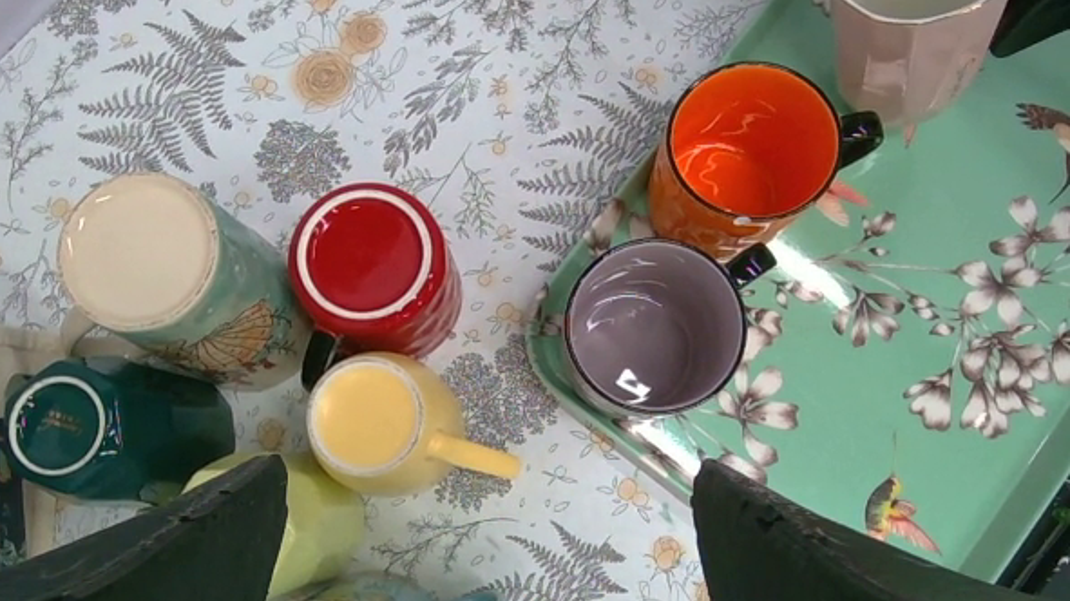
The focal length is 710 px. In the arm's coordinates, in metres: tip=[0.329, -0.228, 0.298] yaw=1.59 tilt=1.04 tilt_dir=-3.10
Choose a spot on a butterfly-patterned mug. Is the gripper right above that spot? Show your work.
Butterfly-patterned mug: at (165, 268)
Going straight down, the gripper lands at: (501, 495)
Error right in the picture ≈ -0.146 m
Error up in the picture ≈ 0.095 m
Picture right, in the arm's axes = (cos(yaw), sin(yaw)) = (cos(1.59), sin(1.59)) = (-0.019, 1.000)
Picture up, in the arm's axes = (-sin(yaw), cos(yaw)) = (-1.000, -0.019)
Move = error right × picture right + error up × picture up = -0.146 × (-0.019, 1.000) + 0.095 × (-1.000, -0.019) = (-0.092, -0.148) m
Goal = tip + move = (0.329, -0.228) + (-0.092, -0.148) = (0.237, -0.376) m
Length of the move = √((-0.092)² + (-0.148)²) = 0.174 m
Lined up (within 0.02 m)? 0.174 ≥ 0.02, so no
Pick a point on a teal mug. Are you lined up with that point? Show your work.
Teal mug: at (84, 428)
Going straight down, the gripper lands at: (501, 495)
Error right in the picture ≈ -0.194 m
Error up in the picture ≈ 0.027 m
Picture right, in the arm's axes = (cos(yaw), sin(yaw)) = (cos(1.59), sin(1.59)) = (-0.019, 1.000)
Picture up, in the arm's axes = (-sin(yaw), cos(yaw)) = (-1.000, -0.019)
Move = error right × picture right + error up × picture up = -0.194 × (-0.019, 1.000) + 0.027 × (-1.000, -0.019) = (-0.023, -0.195) m
Goal = tip + move = (0.329, -0.228) + (-0.023, -0.195) = (0.306, -0.423) m
Length of the move = √((-0.023)² + (-0.195)²) = 0.196 m
Lined up (within 0.02 m)? 0.196 ≥ 0.02, so no
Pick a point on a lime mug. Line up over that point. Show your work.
Lime mug: at (317, 522)
Going straight down, the gripper lands at: (501, 495)
Error right in the picture ≈ -0.087 m
Error up in the picture ≈ -0.015 m
Picture right, in the arm's axes = (cos(yaw), sin(yaw)) = (cos(1.59), sin(1.59)) = (-0.019, 1.000)
Picture up, in the arm's axes = (-sin(yaw), cos(yaw)) = (-1.000, -0.019)
Move = error right × picture right + error up × picture up = -0.087 × (-0.019, 1.000) + (-0.015) × (-1.000, -0.019) = (0.017, -0.087) m
Goal = tip + move = (0.329, -0.228) + (0.017, -0.087) = (0.346, -0.315) m
Length of the move = √(0.017² + (-0.087)²) = 0.089 m
Lined up to begin with (within 0.02 m)? 0.089 ≥ 0.02, so no
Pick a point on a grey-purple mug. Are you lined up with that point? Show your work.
Grey-purple mug: at (654, 326)
Going straight down, the gripper lands at: (501, 495)
Error right in the picture ≈ 0.092 m
Error up in the picture ≈ 0.102 m
Picture right, in the arm's axes = (cos(yaw), sin(yaw)) = (cos(1.59), sin(1.59)) = (-0.019, 1.000)
Picture up, in the arm's axes = (-sin(yaw), cos(yaw)) = (-1.000, -0.019)
Move = error right × picture right + error up × picture up = 0.092 × (-0.019, 1.000) + 0.102 × (-1.000, -0.019) = (-0.104, 0.090) m
Goal = tip + move = (0.329, -0.228) + (-0.104, 0.090) = (0.225, -0.138) m
Length of the move = √((-0.104)² + 0.090²) = 0.138 m
Lined up (within 0.02 m)? 0.138 ≥ 0.02, so no
